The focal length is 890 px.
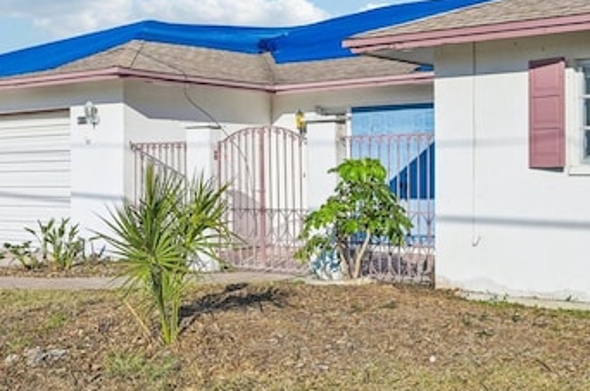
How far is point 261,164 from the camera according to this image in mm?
13242

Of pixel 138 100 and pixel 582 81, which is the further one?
pixel 138 100

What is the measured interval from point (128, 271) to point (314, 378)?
5.64ft

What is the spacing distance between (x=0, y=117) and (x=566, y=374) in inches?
497

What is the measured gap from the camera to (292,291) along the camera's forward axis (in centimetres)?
915

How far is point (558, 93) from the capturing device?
8.90 metres

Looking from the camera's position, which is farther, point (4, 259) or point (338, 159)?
point (4, 259)

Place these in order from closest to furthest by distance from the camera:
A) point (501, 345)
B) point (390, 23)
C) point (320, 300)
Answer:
1. point (501, 345)
2. point (320, 300)
3. point (390, 23)

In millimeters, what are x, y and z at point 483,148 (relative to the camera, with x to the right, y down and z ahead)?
(2065, -509, 9610)

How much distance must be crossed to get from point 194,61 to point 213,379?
978 cm

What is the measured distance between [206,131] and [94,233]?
2.75 meters

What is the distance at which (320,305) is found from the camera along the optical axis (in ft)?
27.4

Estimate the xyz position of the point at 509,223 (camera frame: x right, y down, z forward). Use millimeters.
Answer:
(2316, 296, 9517)

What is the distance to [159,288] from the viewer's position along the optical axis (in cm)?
682

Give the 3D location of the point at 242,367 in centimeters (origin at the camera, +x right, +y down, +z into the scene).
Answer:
(-36, 120, 627)

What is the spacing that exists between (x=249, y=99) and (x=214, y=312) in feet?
26.8

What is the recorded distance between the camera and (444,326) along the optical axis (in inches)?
290

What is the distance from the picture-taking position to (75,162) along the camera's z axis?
14.2 metres

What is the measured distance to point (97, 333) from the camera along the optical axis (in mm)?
7490

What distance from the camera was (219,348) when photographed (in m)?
6.73

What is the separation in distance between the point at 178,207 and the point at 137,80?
6925mm

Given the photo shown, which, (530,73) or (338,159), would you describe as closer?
(530,73)

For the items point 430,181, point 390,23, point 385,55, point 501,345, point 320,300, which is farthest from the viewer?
point 390,23
